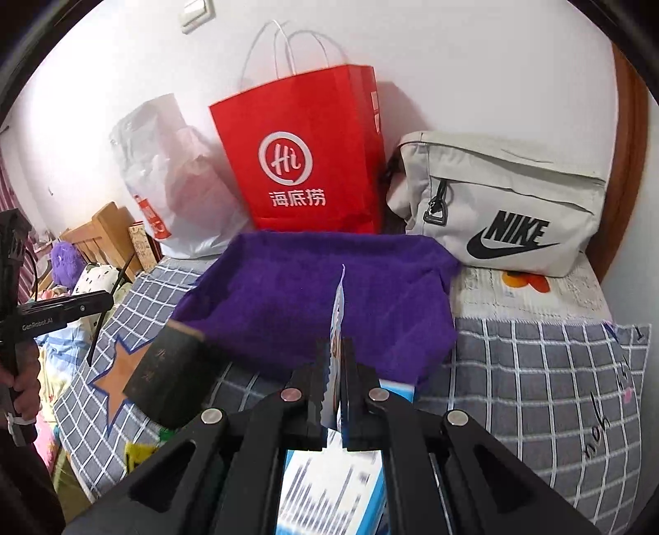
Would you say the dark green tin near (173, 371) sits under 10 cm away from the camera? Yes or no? no
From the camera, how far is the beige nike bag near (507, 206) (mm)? 253 mm
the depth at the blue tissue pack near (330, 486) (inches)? 5.2 in
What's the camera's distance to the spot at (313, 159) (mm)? 313 mm
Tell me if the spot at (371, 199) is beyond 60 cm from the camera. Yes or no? no
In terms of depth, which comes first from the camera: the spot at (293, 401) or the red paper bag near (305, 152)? the spot at (293, 401)
